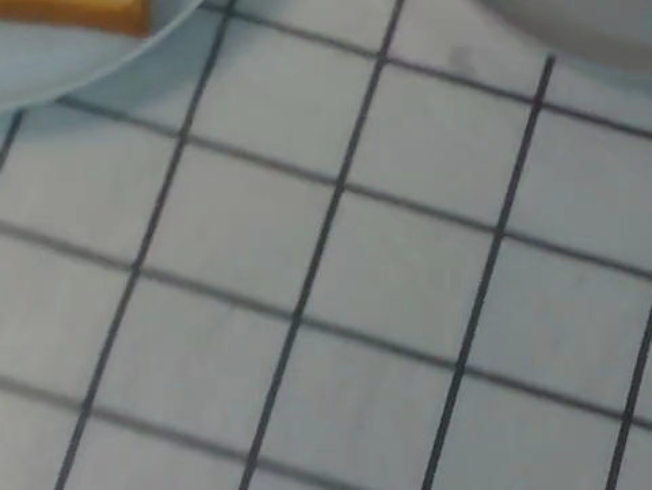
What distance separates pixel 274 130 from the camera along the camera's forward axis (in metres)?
0.37

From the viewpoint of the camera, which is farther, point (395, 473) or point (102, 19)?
point (102, 19)

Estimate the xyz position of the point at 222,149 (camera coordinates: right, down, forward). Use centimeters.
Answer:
(-3.0, -2.8, 36.6)

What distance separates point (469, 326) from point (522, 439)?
3.5 cm

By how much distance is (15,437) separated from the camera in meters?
0.34

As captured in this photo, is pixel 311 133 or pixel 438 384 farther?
pixel 311 133

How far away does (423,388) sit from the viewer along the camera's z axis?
344 millimetres

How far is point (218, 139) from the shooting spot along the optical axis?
0.37 m

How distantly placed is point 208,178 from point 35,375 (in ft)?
0.25

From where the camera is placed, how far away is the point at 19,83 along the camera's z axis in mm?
368

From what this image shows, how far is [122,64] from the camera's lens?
0.35 meters

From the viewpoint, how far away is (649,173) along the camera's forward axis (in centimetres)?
36.2

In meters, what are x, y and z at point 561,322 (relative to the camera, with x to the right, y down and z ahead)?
(0.067, 0.022, 0.349)

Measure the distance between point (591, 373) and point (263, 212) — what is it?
105mm

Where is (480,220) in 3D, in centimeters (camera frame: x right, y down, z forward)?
(4.5, -0.7, 35.9)

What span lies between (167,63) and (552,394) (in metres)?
0.15

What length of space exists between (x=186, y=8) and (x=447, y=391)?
13.3 centimetres

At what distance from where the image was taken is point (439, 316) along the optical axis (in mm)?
350

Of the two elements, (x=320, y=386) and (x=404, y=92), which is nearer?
(x=320, y=386)

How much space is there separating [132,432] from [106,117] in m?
0.10

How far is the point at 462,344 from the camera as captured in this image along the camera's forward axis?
0.35 metres
